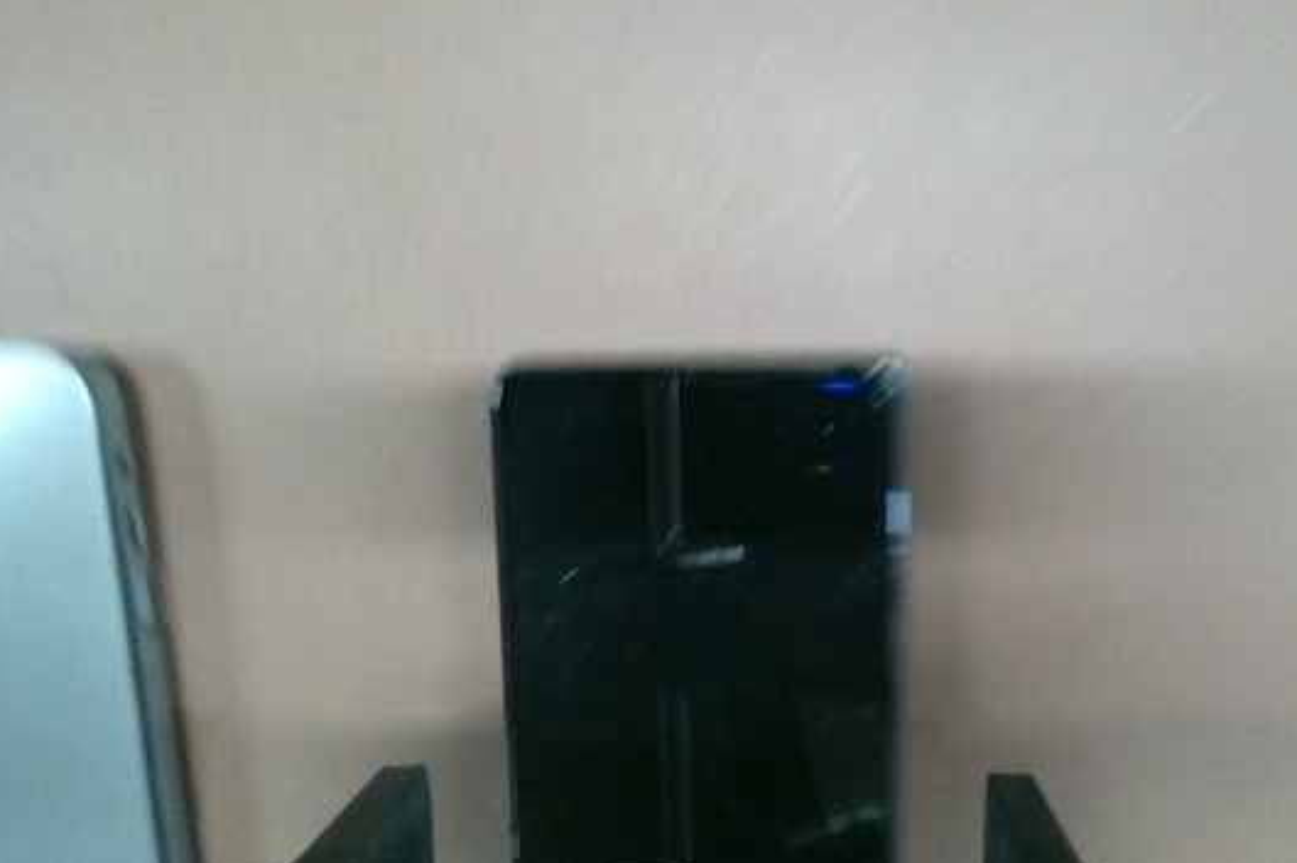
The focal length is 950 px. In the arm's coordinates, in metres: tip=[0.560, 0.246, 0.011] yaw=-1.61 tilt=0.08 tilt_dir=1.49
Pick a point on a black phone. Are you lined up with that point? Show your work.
Black phone: pixel (695, 594)
Going straight down, the gripper lands at: (720, 788)
Error right in the picture ≈ -0.003 m
Error up in the picture ≈ 0.035 m
Picture right, in the arm's axes = (cos(yaw), sin(yaw)) = (cos(-1.61), sin(-1.61)) = (-0.039, -0.999)
Picture up, in the arm's axes = (-sin(yaw), cos(yaw)) = (0.999, -0.039)
Move = error right × picture right + error up × picture up = -0.003 × (-0.039, -0.999) + 0.035 × (0.999, -0.039) = (0.035, 0.002) m
Target = tip + move = (0.560, 0.246) + (0.035, 0.002) = (0.595, 0.248) m
Length of the move = √(0.035² + 0.002²) = 0.035 m
Lined up (within 0.02 m)? 0.035 ≥ 0.02, so no
